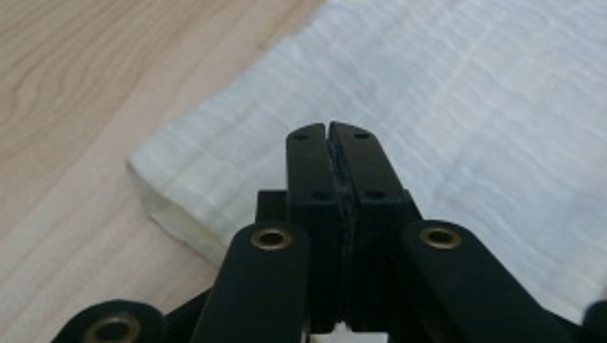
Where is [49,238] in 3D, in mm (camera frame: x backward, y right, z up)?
(-152, -82, -22)

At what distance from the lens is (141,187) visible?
162mm

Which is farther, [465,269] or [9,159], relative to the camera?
[9,159]

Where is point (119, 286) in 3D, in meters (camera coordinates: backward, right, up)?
(-0.147, -0.057, -0.036)

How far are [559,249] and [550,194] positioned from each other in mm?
21

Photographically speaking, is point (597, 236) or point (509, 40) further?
point (509, 40)

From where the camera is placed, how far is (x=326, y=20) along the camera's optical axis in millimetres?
202

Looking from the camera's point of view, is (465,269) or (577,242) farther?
(577,242)

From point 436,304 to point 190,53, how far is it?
154mm

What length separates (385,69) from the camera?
19.3 centimetres

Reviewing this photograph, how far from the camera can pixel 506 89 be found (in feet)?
0.634

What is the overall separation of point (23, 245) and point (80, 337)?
4.33 inches

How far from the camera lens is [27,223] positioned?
0.504 ft

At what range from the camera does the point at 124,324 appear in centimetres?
6.2

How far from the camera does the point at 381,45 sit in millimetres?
199

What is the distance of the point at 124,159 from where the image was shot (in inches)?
6.55

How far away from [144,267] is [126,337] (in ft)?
0.313
